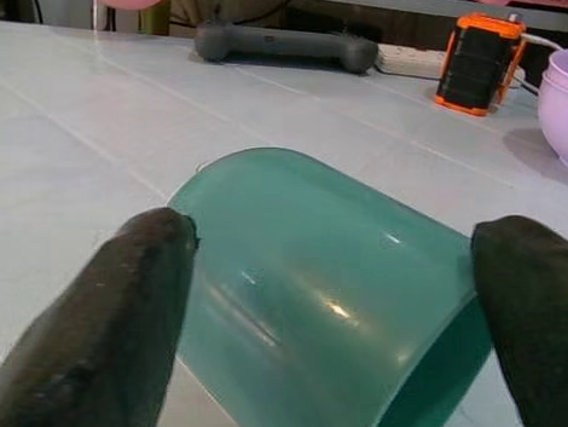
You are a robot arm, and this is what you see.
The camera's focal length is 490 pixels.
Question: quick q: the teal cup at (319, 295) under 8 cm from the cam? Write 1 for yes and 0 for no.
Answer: 0

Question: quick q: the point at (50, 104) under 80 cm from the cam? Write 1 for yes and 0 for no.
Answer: 1

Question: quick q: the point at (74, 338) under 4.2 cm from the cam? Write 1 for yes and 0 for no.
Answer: 0

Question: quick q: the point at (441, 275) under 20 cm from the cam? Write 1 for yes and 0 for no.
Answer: 1

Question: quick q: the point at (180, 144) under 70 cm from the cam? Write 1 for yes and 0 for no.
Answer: 1

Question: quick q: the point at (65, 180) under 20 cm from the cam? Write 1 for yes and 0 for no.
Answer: 0

